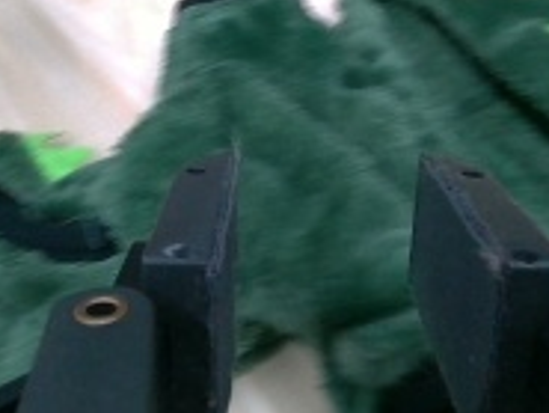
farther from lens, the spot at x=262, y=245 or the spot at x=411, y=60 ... The spot at x=411, y=60
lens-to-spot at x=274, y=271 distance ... 16.8 centimeters
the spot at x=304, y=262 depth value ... 16.4 centimeters
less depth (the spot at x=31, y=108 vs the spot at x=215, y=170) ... The spot at x=215, y=170
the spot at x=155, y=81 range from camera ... 24.7 centimeters
